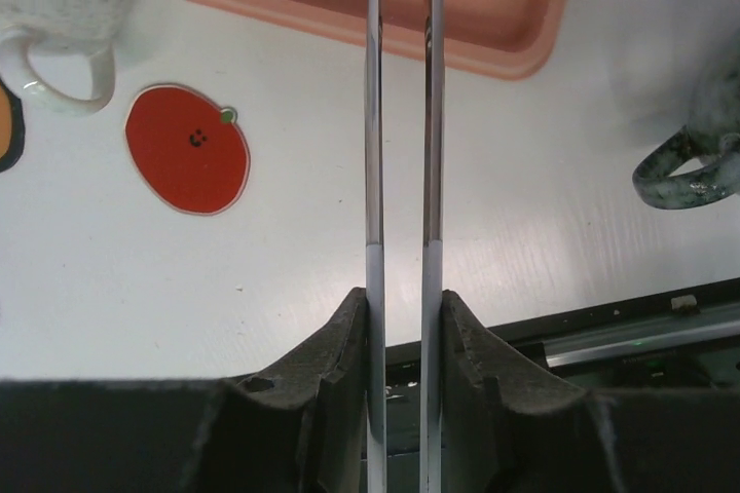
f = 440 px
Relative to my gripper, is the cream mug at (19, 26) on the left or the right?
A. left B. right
A
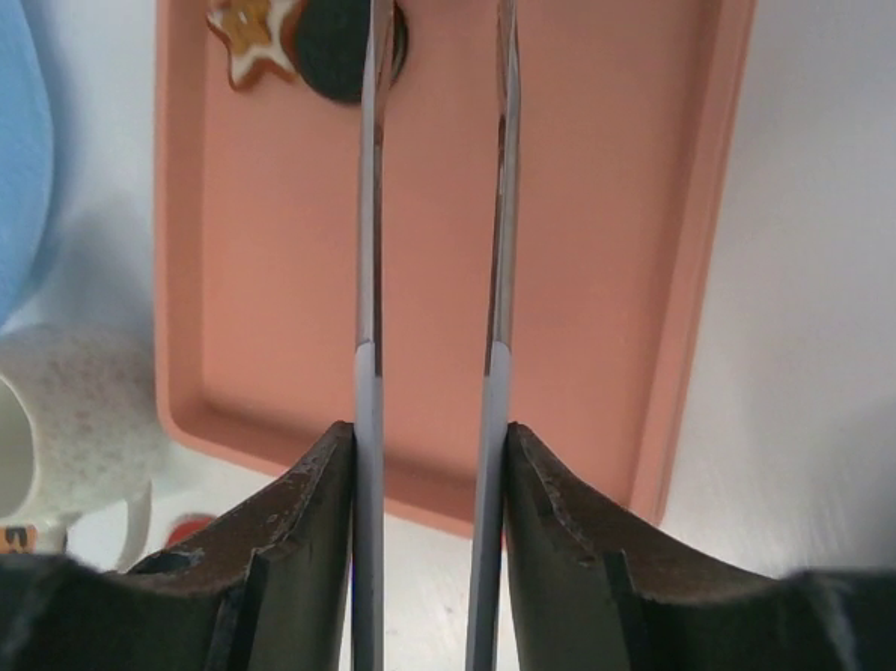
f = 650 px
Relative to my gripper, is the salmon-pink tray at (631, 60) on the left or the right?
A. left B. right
B
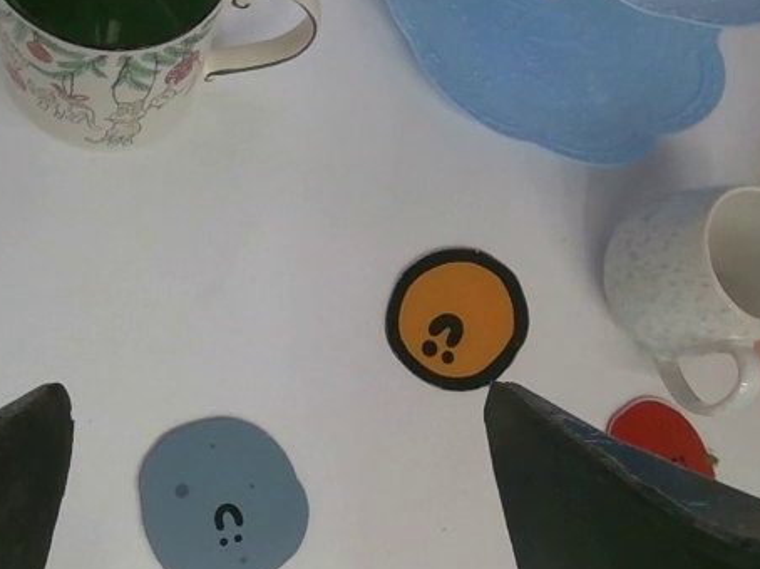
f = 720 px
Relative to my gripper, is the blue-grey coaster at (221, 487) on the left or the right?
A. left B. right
A
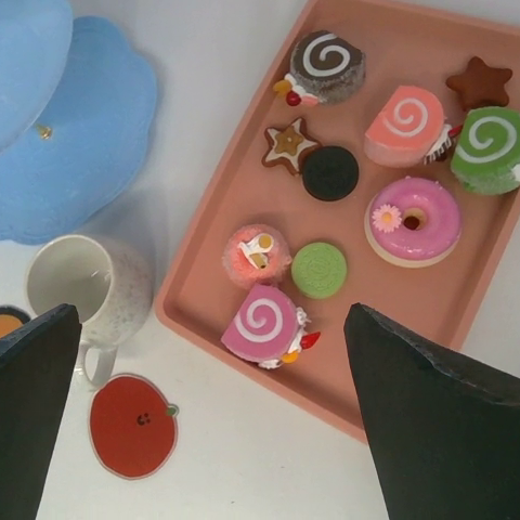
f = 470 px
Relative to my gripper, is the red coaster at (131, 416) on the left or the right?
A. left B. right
A
